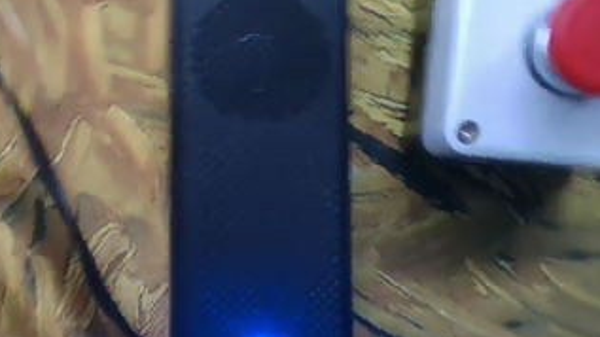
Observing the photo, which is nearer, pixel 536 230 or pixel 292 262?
pixel 292 262

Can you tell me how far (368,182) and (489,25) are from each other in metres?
0.091

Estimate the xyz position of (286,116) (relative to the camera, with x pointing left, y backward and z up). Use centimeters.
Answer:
(0.4, -27.3, 1.7)

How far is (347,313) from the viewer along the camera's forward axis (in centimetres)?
27.4

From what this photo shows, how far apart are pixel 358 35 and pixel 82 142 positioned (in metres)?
0.113

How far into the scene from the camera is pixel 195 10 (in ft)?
0.889

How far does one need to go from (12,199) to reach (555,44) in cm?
19.9

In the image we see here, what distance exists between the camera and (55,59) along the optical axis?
320 mm

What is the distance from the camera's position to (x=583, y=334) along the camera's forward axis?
0.334 m

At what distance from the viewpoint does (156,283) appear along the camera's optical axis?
32.0cm

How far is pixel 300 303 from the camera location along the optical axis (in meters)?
0.271

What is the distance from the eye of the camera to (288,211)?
27.2 cm

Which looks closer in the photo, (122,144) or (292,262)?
(292,262)

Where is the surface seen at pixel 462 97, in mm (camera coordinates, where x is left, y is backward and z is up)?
(-49, -258, 21)

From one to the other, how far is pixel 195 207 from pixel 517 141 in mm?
101

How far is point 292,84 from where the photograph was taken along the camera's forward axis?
274 mm

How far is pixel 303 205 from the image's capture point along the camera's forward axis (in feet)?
0.894

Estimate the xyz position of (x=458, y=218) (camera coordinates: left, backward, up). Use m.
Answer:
(-0.061, -0.331, -0.019)

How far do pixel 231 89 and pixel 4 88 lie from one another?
0.330 ft

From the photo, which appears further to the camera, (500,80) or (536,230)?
(536,230)

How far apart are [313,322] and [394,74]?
0.355ft
